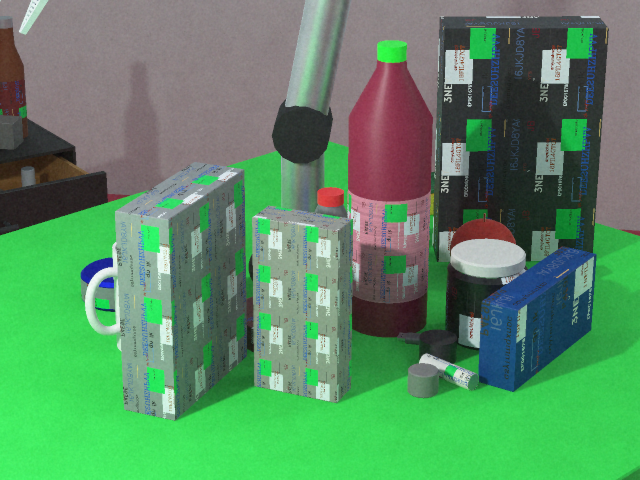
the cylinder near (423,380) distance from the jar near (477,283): 0.4 ft
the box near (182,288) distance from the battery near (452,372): 1.0 ft
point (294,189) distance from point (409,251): 0.8 ft
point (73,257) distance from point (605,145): 8.5 ft
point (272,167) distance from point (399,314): 1.9 ft
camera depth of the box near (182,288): 4.9 ft
